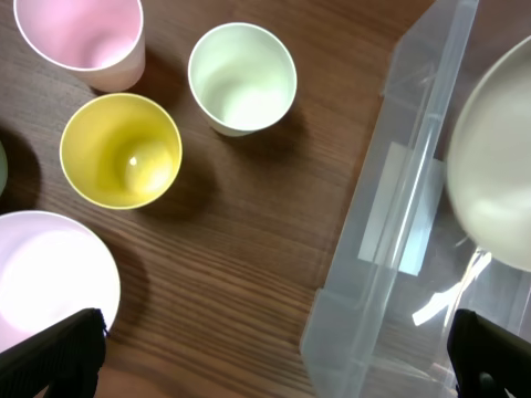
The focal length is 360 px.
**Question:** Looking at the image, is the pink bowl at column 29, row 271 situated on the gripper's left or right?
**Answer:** Left.

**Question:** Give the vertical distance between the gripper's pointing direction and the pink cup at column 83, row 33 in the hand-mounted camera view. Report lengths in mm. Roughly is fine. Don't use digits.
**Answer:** Sixty-six millimetres up.

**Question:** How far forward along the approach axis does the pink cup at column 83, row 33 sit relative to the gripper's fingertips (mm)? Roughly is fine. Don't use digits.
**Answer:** Two hundred fifty-nine millimetres.

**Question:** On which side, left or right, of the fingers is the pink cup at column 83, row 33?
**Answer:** Left.

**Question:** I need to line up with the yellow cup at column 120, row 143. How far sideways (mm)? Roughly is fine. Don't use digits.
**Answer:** One hundred thirty-four millimetres left.

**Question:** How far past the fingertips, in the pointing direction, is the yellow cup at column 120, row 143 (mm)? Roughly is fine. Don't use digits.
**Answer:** Two hundred twenty-one millimetres.

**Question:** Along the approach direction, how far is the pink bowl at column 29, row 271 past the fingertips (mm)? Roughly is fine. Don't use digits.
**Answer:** One hundred sixty-seven millimetres.

